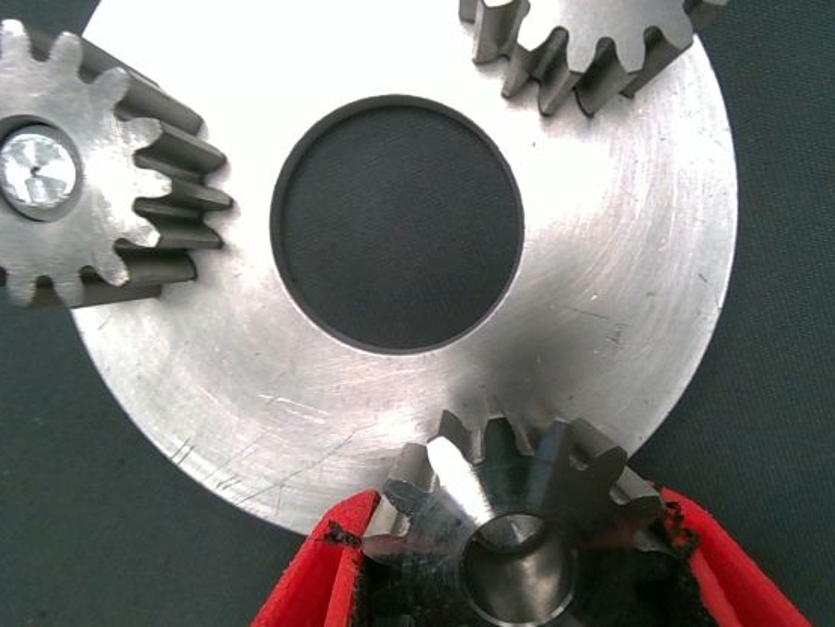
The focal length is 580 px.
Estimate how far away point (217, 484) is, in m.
0.12
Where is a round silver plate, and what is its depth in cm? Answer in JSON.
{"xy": [287, 418], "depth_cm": 12.3}
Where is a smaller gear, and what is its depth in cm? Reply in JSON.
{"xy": [89, 196], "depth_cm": 8.8}
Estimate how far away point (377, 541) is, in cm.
7.8
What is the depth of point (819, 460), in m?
0.14
